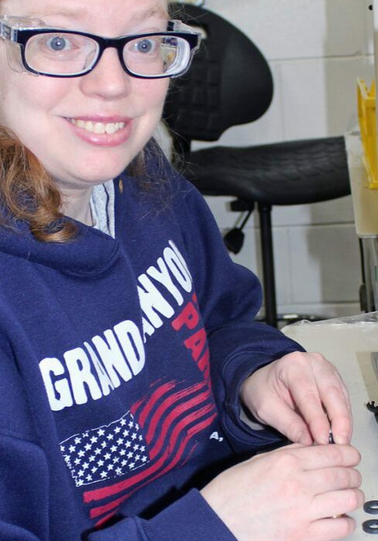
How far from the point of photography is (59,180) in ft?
2.99

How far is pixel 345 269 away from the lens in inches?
121

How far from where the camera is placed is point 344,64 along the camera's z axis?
2903mm

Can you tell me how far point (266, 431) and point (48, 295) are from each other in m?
0.34

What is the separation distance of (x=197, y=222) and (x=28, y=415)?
507 millimetres

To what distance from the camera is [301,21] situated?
287cm

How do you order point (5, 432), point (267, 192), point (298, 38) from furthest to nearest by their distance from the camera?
point (298, 38) > point (267, 192) > point (5, 432)

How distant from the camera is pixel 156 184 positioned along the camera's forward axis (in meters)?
1.15

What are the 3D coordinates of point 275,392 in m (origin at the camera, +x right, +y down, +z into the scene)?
(0.10, 0.14, 0.98)

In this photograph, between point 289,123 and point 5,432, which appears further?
point 289,123

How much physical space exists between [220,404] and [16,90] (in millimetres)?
468

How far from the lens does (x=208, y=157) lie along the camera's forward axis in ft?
8.65

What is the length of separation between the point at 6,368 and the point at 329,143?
6.64ft

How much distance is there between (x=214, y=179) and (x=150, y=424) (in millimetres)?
1485

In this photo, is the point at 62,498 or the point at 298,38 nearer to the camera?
the point at 62,498

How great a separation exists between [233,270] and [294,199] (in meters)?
1.16

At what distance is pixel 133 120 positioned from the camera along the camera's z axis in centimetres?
92

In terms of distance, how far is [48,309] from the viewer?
0.83 metres

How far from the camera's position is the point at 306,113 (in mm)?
2954

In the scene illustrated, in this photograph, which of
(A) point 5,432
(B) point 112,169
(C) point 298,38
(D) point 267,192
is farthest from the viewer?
(C) point 298,38

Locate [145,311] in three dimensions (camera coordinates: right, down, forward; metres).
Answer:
(-0.05, 0.05, 1.00)

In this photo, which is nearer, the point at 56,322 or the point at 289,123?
the point at 56,322

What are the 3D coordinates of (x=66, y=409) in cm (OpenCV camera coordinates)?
(-12, 13, 84)
